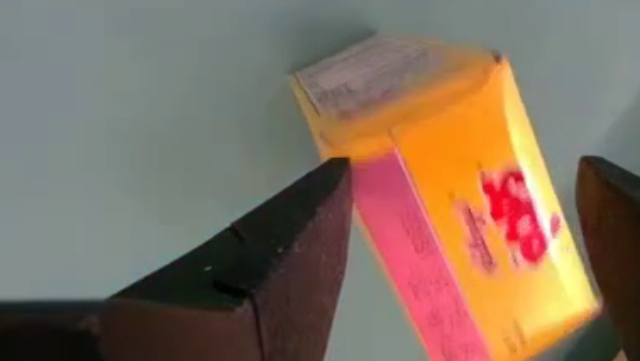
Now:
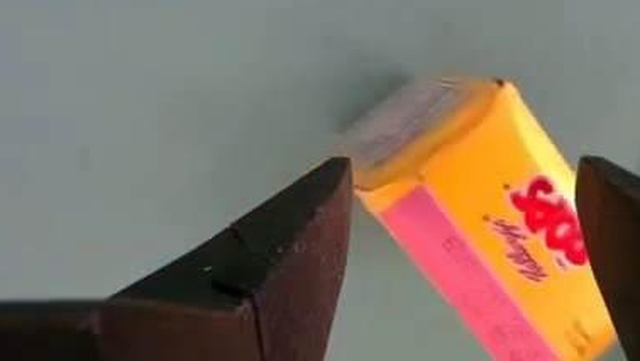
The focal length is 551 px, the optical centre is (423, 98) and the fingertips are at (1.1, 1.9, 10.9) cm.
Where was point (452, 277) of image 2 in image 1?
[403, 254]
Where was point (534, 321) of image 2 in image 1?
[474, 312]
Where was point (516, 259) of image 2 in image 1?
[472, 246]
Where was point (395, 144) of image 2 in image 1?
[365, 99]
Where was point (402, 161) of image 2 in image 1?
[373, 119]
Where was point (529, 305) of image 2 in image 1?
[473, 296]
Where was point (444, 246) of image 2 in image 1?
[402, 220]
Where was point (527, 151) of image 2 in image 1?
[508, 137]
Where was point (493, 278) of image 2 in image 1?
[445, 262]
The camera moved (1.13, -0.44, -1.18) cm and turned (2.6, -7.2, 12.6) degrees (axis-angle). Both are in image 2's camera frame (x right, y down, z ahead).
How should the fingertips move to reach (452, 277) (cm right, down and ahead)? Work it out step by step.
In image 1: (403, 254)
Lens distortion: small
Without the rotation = (403, 254) rotated by (-2.6, 7.2, -12.6) degrees = (510, 275)
Parallax in x = 510 - 452 = 58 px
Pixels from centre = 510 - 423 = 87 px
Depth = (focal length * move right - pixels from centre * move ahead) / parallax = (551 * 1.13 - 87 * (-1.18)) / 58 = (622.63 - (-102.66)) / 58 = 725.29 / 58 = 12.5 cm
Right of the camera = (x - centre x) * depth / focal length = (452 - 423) * 12.5 / 551 = 0.7 cm
Down from the camera = (y - centre y) * depth / focal length = (277 - 98) * 12.5 / 551 = 4.1 cm
Offset = (right, down, depth) - fingertips = (0.7, 4.1, 12.5) - (1.1, 1.9, 10.9) = (-0.4, 2.2, 1.6) cm
Between the fingers? no
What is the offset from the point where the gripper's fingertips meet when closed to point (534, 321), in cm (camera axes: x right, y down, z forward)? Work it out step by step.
In image 1: (474, 312)
Lens distortion: small
Without the rotation = (474, 312) rotated by (-2.6, 7.2, -12.6) degrees = (597, 322)
Parallax in x = 597 - 534 = 63 px
Pixels from centre = 597 - 423 = 174 px
Depth = (focal length * move right - pixels from centre * move ahead) / parallax = (551 * 1.13 - 174 * (-1.18)) / 63 = (622.63 - (-205.32)) / 63 = 827.95 / 63 = 13.1 cm
Right of the camera = (x - centre x) * depth / focal length = (534 - 423) * 13.1 / 551 = 2.6 cm
Down from the camera = (y - centre y) * depth / focal length = (321 - 98) * 13.1 / 551 = 5.3 cm
Offset = (right, down, depth) - fingertips = (2.6, 5.3, 13.1) - (1.1, 1.9, 10.9) = (1.5, 3.4, 2.2) cm
Between the fingers? no
